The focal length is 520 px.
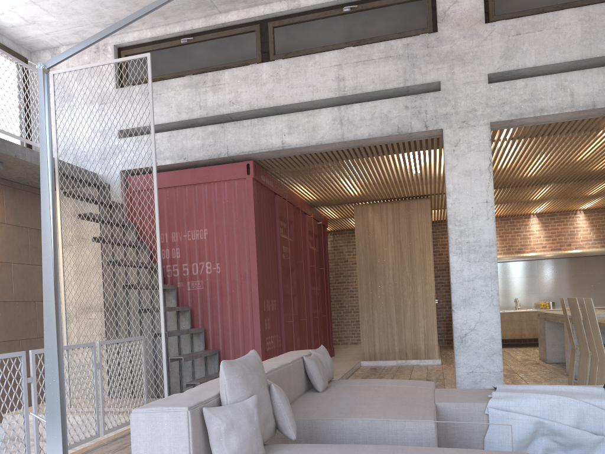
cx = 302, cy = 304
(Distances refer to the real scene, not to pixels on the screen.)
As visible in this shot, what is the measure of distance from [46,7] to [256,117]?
288 cm

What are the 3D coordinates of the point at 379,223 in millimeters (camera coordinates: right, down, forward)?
(1502, -1608, 10171)

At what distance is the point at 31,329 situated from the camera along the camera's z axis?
23.0 feet

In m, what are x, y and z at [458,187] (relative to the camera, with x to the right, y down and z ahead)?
(1.82, -1.38, 6.06)

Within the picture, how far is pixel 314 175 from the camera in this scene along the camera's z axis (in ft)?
26.6

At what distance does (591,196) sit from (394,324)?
5200 mm

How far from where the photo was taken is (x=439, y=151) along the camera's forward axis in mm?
7053

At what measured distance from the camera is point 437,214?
12.4 meters

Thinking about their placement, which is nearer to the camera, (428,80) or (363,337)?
(428,80)

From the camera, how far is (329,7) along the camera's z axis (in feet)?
21.3

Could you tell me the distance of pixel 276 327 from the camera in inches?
298

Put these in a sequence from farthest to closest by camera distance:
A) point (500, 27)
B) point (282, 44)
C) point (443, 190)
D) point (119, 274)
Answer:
point (443, 190) → point (119, 274) → point (282, 44) → point (500, 27)

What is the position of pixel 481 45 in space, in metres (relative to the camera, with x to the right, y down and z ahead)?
(2.07, -2.99, 5.97)

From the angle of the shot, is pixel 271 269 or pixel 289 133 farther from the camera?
pixel 271 269

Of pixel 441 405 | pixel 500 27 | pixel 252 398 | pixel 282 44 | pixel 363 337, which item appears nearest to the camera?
pixel 252 398

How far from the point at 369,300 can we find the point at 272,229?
3328 millimetres

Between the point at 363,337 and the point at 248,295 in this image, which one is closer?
the point at 248,295

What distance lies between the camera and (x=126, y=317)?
7.17 meters

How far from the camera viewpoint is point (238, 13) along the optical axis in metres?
6.71

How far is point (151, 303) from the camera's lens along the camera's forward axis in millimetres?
7061

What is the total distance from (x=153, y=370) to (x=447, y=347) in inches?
332

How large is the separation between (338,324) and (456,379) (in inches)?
330

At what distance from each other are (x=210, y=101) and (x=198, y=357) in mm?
3351
